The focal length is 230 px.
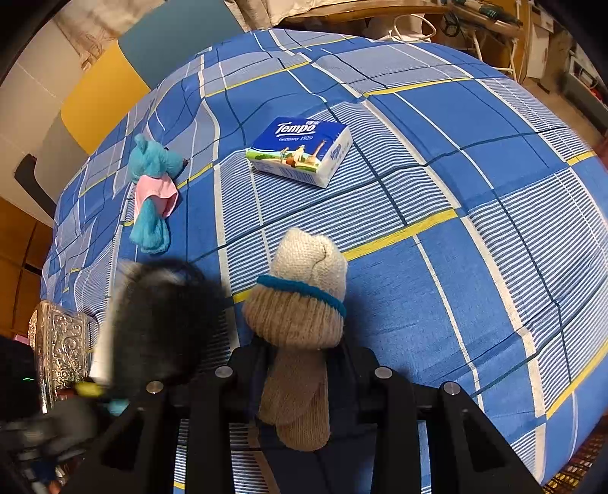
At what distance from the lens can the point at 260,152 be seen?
0.17 meters

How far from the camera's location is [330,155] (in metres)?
0.15

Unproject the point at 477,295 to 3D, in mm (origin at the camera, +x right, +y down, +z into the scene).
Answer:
(103, 18, 109)

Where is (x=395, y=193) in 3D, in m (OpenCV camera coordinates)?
(0.065, -0.051, 0.149)

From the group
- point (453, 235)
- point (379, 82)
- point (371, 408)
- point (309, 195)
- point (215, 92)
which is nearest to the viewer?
point (371, 408)

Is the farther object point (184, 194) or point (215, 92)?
point (215, 92)

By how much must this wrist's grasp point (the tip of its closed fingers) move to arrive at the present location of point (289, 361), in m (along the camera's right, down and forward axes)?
(-0.007, 0.007, -0.030)

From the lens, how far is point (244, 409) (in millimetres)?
65

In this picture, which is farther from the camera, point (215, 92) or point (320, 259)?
point (215, 92)

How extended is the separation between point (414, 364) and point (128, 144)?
2.518ft

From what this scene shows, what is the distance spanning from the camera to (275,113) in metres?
0.21

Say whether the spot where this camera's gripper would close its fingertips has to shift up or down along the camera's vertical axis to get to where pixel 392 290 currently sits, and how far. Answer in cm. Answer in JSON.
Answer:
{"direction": "up", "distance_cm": 2.2}

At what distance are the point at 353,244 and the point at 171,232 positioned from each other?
0.608 ft

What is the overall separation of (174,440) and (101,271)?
333mm

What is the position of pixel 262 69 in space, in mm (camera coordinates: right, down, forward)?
(-61, -307, 266)

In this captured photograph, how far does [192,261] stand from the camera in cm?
19.2

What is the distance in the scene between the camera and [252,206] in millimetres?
189

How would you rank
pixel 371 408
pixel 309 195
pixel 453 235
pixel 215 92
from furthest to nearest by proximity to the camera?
pixel 215 92 > pixel 309 195 > pixel 453 235 > pixel 371 408

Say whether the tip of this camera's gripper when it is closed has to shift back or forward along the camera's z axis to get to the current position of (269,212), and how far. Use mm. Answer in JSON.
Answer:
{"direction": "forward", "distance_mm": 50}

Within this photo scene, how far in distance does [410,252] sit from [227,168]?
0.625ft

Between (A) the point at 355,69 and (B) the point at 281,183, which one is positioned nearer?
(B) the point at 281,183

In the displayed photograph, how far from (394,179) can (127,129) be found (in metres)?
0.80

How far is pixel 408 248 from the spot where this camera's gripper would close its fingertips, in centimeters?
8.0

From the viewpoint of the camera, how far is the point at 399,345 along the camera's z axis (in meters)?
0.12

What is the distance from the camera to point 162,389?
2.54 inches

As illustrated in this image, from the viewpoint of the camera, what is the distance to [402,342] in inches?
4.58

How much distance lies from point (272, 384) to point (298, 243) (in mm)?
67
